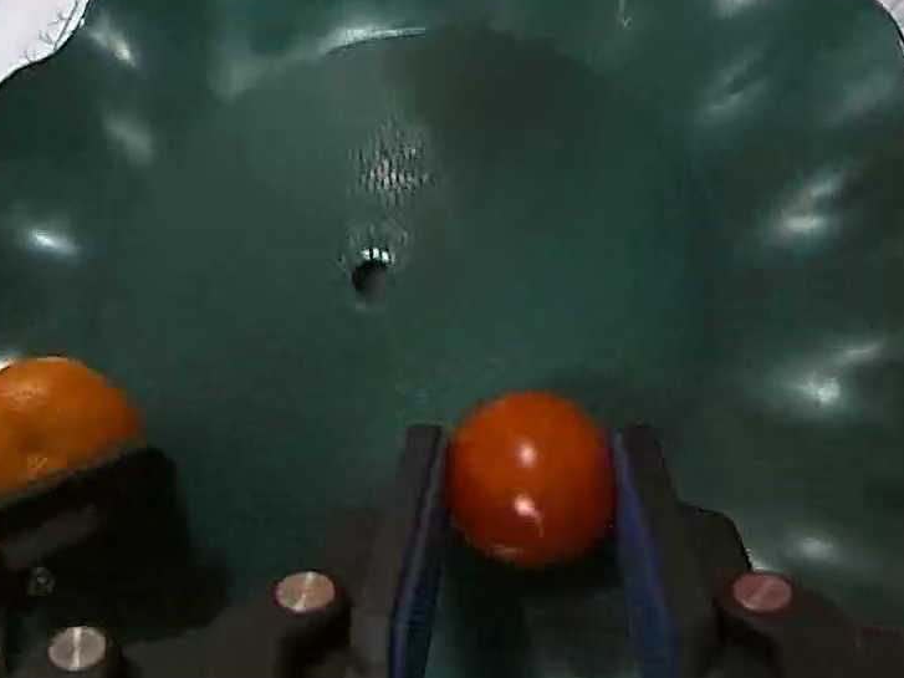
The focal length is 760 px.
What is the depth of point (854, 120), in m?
0.15
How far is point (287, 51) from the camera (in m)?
0.19
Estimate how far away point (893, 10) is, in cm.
18.7
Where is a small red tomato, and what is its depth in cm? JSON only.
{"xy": [532, 477], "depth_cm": 10.8}
